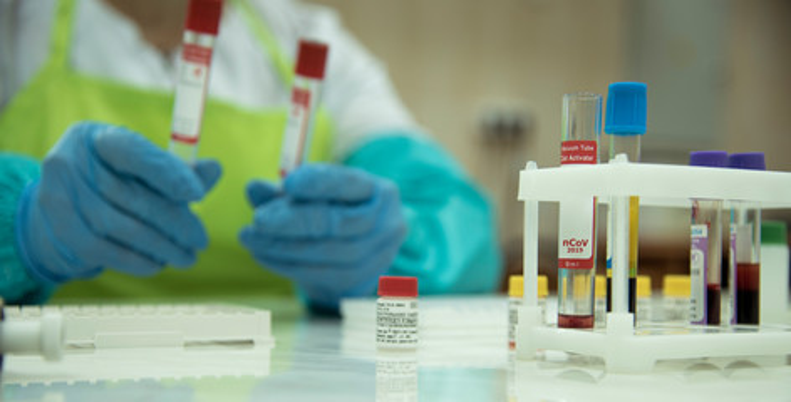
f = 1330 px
Operator: Which one is deeper in the image, the tube with blue cap @ (627, 144) or the test tube with red cap @ (302, 104)?
Robot: test tube with red cap
Operator: Please tell me the depth of the tube cap @ (625, 109) as seen from the camera. Use centimetres. Number only.
Robot: 57.2
Operator: Please report the distance between the lens and the spot at (478, 335). Use centimetres. Number only.
Robot: 68.3
Operator: ok so the spot at (217, 111) and the spot at (200, 322), which one is further away from the camera in this shot
Robot: spot at (217, 111)
Operator: What depth does the camera see the spot at (32, 37) at? Use centimetres. Number only.
Robot: 98.4
